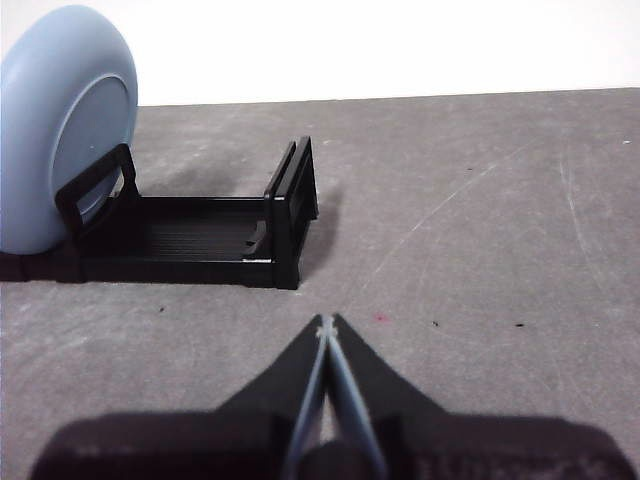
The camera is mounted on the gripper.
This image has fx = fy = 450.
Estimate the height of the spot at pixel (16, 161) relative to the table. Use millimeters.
~115 mm.
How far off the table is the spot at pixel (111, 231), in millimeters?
~15 mm.
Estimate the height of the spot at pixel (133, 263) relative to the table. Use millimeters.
~17 mm.
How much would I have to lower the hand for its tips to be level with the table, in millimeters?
~123 mm.
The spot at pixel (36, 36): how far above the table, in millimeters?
~182 mm.
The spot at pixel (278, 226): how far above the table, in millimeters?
~55 mm.
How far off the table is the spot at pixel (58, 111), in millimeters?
~137 mm.
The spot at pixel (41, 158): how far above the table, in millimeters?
~111 mm.
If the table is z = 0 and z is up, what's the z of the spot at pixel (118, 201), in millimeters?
~31 mm.
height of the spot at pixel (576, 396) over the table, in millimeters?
~0 mm.
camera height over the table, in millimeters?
~217 mm.
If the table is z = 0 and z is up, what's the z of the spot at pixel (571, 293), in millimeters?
~0 mm.
